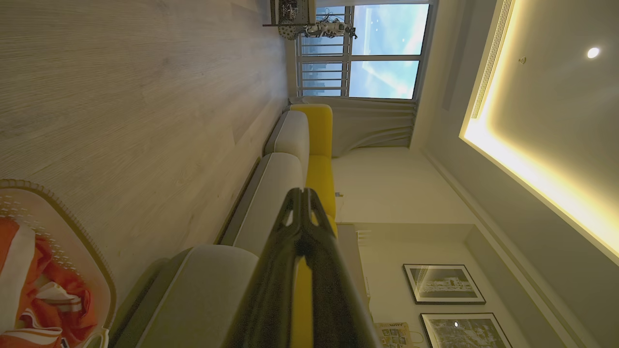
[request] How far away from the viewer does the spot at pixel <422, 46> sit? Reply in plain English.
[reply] I'd estimate 3.57 m.
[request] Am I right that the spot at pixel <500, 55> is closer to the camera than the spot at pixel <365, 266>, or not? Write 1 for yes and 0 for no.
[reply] 0
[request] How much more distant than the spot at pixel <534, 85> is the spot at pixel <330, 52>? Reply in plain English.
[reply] The spot at pixel <330, 52> sits 1.36 m further back.
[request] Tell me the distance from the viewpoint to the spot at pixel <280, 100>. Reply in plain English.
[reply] I'd say 2.98 m.
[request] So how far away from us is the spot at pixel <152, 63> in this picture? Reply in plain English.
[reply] I'd estimate 0.70 m.
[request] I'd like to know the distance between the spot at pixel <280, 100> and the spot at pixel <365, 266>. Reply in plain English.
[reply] Somewhere around 2.15 m.
